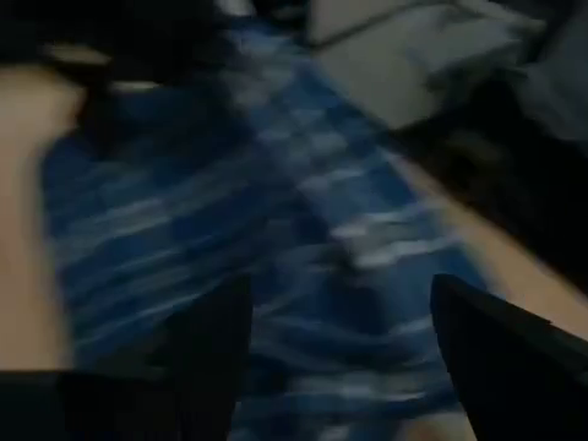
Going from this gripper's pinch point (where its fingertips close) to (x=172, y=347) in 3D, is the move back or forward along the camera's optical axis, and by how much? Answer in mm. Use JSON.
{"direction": "back", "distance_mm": 43}

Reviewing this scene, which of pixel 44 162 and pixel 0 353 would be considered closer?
pixel 0 353

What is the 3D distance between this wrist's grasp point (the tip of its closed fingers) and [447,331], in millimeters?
27

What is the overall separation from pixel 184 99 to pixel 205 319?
27.0cm

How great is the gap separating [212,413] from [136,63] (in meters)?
0.212

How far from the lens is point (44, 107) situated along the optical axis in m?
0.404

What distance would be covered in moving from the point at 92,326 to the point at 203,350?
238 mm

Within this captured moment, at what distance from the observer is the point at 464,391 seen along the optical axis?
0.086 m

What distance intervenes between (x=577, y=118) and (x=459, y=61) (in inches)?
9.26

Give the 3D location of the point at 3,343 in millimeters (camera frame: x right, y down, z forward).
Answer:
(-196, 83, 274)

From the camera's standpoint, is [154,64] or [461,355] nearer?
[461,355]

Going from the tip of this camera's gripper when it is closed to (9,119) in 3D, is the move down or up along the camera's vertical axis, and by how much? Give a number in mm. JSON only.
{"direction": "up", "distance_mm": 117}

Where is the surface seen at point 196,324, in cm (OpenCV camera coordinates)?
(-1.8, 1.9, 7.4)

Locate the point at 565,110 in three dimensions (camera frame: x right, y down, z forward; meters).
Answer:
(0.475, -0.192, 0.668)

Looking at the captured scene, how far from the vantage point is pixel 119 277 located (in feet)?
0.933

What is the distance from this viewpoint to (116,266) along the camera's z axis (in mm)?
289

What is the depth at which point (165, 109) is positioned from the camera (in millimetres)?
315

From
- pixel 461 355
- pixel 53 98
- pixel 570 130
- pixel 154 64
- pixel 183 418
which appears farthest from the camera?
pixel 570 130

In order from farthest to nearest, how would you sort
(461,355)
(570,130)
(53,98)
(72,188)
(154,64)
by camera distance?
(570,130) > (53,98) > (72,188) > (154,64) > (461,355)

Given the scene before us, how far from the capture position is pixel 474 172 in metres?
0.330

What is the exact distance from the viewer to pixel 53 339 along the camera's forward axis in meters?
0.277

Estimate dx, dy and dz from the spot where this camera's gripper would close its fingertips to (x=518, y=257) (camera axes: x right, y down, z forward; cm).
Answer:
(17.4, 1.1, 21.4)

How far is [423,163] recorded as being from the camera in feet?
1.237

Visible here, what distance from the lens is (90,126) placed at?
0.791 ft

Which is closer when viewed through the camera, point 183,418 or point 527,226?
point 183,418

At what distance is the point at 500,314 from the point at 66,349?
28.3 cm

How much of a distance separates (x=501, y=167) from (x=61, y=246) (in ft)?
1.161
